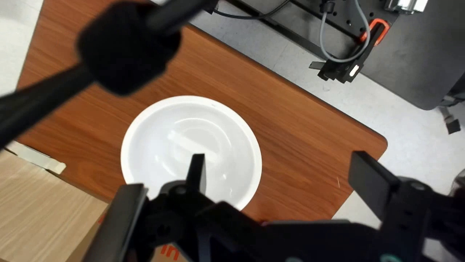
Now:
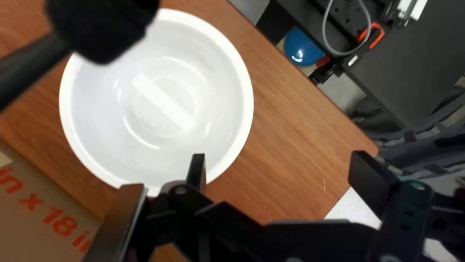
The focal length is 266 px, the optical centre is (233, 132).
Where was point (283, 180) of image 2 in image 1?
[301, 184]
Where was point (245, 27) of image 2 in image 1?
[247, 68]
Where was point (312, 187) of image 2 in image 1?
[327, 185]
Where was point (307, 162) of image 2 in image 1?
[320, 168]
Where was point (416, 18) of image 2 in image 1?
[421, 10]
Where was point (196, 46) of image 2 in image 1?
[206, 109]
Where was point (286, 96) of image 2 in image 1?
[293, 118]
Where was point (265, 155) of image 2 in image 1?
[282, 168]
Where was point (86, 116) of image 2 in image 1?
[144, 177]
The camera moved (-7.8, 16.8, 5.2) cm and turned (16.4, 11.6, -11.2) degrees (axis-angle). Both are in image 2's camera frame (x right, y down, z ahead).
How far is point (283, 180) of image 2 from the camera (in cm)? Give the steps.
In image 1: (301, 184)
Lens distortion: small
Corrected for the turn = (301, 184) rotated by (-16.4, -11.6, 11.2) degrees = (230, 276)
Shift in y = 276 - 180 = 96 px
Pixels from centre = 276 - 132 = 144 px
Depth = (focal length * move down - pixels from centre * move ahead) / shift = (266 * 16.8 - 144 * 5.2) / 96 = (4468.8 - 748.8) / 96 = 3720 / 96 = 38.8 cm
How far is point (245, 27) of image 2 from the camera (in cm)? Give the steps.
In image 1: (247, 68)
Lens distortion: small
Corrected for the turn = (247, 68) rotated by (-16.4, -11.6, 11.2) degrees = (198, 144)
Shift in y = 144 - 27 = 117 px
Pixels from centre = 144 - 132 = 12 px
Depth = (focal length * move down - pixels from centre * move ahead) / shift = (266 * 16.8 - 12 * 5.2) / 117 = (4468.8 - 62.4) / 117 = 4406.4 / 117 = 37.7 cm
